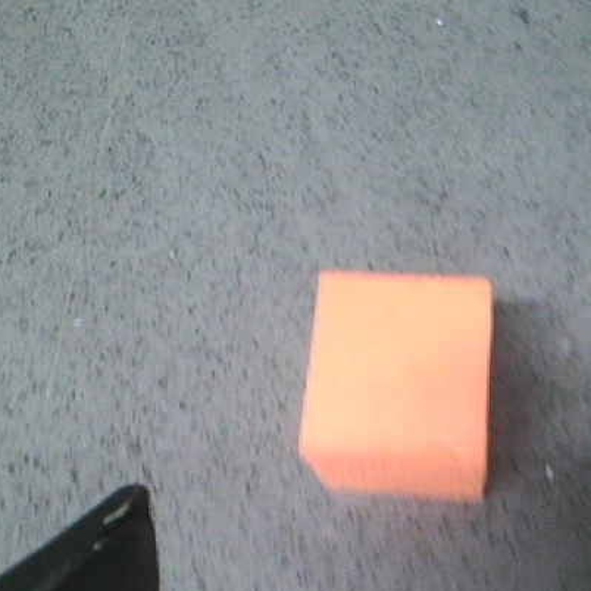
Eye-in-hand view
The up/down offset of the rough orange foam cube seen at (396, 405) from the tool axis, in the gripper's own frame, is 3 centimetres down.
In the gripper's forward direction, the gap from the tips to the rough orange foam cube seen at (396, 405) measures 11 centimetres.
